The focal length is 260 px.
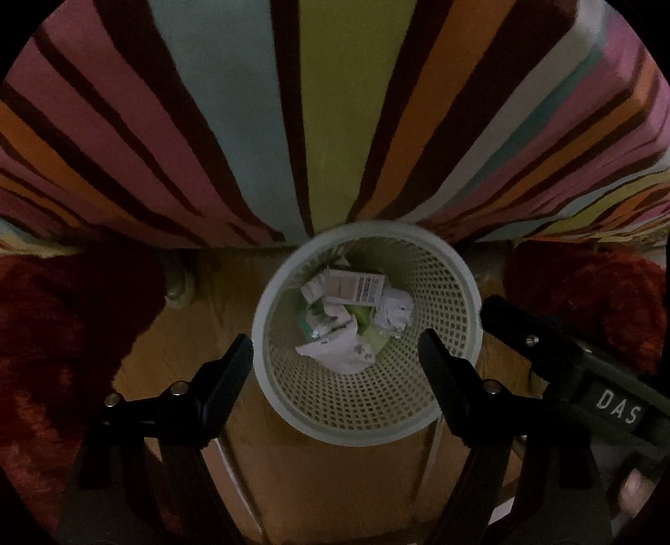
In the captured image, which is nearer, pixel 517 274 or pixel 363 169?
pixel 363 169

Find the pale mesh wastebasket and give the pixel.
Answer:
(452, 293)

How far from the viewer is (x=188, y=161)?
3.57 inches

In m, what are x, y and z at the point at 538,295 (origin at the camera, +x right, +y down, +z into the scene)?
(0.282, 0.032, 0.275)

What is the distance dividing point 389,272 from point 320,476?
0.509 m

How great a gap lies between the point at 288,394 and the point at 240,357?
0.595 feet

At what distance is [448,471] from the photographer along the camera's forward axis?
51.9 cm

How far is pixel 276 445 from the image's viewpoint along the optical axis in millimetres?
457

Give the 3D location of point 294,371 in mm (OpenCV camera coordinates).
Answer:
(-50, 122, 300)

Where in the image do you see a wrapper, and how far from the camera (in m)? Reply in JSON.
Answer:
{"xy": [335, 350], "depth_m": 0.326}

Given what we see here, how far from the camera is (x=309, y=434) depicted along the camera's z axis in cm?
23.4

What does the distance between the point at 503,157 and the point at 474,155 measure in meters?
0.017

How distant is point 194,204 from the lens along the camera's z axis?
0.443ft

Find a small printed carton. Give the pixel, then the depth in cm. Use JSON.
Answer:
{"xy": [356, 287], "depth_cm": 35.0}

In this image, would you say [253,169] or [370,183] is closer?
[253,169]

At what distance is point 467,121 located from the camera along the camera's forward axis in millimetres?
76

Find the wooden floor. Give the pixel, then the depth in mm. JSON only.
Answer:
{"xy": [335, 481], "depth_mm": 480}

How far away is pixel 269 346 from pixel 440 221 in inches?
7.81

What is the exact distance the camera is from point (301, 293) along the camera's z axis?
37.3 cm

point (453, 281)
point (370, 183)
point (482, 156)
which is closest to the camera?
point (482, 156)

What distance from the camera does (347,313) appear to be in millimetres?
361
